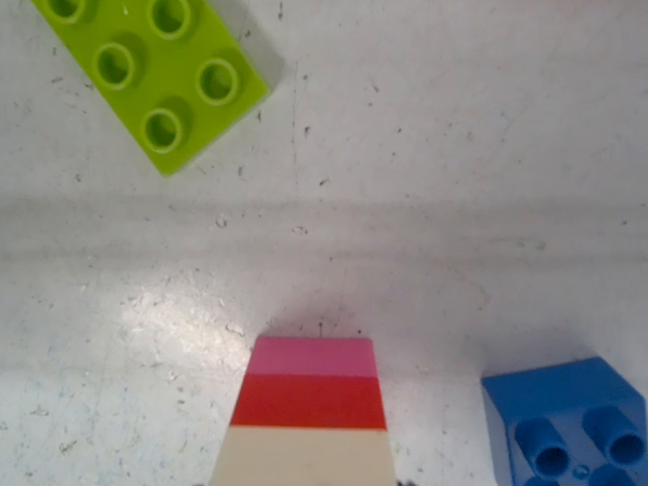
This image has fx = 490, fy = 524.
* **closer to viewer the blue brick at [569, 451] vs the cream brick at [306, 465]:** The cream brick.
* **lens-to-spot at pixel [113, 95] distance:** 0.107 metres.
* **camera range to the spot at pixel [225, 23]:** 0.112 metres.
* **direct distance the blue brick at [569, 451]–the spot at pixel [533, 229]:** 0.047 metres.
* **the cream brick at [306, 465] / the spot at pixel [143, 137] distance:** 0.071 metres.
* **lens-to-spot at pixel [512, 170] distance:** 0.119 metres.
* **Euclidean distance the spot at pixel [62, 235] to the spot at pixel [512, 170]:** 0.113 metres.
